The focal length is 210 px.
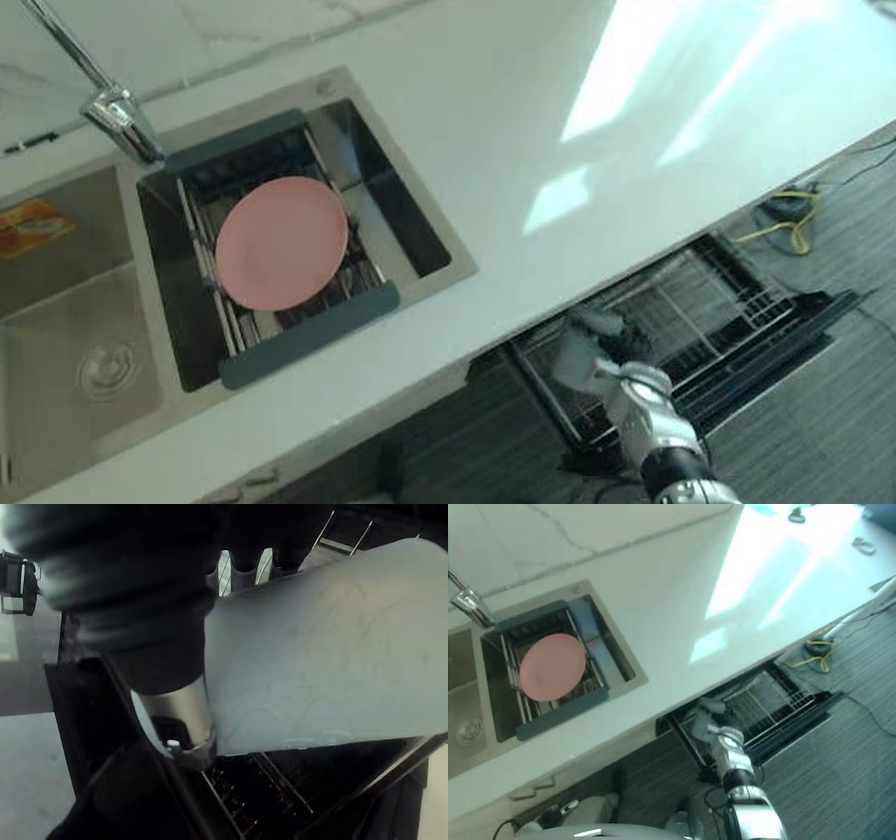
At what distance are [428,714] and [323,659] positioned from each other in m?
0.042

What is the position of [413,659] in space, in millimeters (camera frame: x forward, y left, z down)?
(68, -63, -7)

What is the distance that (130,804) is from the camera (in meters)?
0.085

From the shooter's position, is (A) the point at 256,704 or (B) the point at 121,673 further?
(A) the point at 256,704

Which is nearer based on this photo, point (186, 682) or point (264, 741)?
point (186, 682)

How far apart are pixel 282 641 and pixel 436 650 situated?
48 millimetres

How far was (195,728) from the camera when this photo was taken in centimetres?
7.4

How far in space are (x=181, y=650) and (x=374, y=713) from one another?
7.1cm

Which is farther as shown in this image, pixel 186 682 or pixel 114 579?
pixel 186 682

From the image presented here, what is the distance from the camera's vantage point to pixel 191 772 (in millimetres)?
98

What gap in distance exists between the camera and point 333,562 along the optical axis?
0.077 meters

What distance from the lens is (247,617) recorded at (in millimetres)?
77

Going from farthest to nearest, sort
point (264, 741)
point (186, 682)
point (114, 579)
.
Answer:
point (264, 741) > point (186, 682) > point (114, 579)

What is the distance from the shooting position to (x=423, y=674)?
69 mm

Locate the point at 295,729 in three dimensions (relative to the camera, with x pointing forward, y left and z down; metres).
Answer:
(0.082, -0.030, 0.019)

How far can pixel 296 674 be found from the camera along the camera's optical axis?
75 mm

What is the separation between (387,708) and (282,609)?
0.050 m

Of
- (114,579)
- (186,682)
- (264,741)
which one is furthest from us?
(264,741)

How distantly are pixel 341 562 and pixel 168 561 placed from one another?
0.216 ft

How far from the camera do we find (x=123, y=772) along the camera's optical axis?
0.090 metres

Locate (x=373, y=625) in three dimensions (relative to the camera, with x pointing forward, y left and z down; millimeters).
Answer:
(70, -51, -18)

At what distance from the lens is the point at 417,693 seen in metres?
0.070

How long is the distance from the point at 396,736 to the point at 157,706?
88 mm
